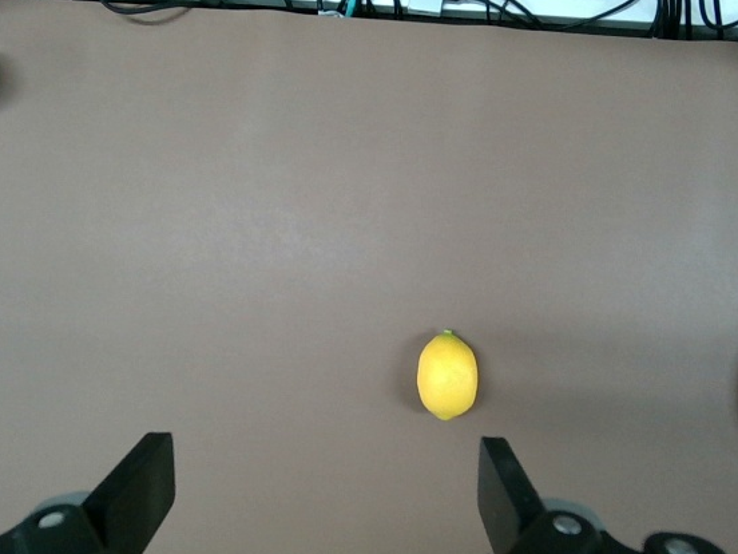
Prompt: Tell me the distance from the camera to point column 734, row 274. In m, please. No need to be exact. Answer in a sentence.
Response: Point column 734, row 274 sits about 0.57m away.

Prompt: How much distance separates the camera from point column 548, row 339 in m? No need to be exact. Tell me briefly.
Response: Roughly 0.58m from the viewpoint.

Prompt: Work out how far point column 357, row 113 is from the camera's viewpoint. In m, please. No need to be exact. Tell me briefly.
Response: 0.60m or so.

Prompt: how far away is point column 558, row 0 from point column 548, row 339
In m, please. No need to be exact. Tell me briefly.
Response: Just about 0.39m.

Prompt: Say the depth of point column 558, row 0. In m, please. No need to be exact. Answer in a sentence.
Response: That's 0.59m.

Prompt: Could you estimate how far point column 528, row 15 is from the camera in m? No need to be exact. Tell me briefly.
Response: Maybe 0.59m.

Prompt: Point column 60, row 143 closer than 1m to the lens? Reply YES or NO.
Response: YES

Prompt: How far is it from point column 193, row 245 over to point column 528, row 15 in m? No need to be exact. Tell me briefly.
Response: Around 0.47m, point to point.

